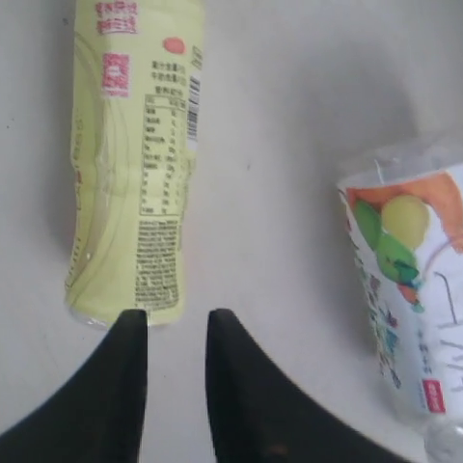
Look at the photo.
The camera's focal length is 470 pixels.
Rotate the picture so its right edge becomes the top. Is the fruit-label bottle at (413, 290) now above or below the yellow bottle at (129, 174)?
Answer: above
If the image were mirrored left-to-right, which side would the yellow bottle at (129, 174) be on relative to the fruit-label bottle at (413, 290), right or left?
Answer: right
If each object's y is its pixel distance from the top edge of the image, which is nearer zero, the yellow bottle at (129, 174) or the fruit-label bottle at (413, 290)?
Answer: the yellow bottle
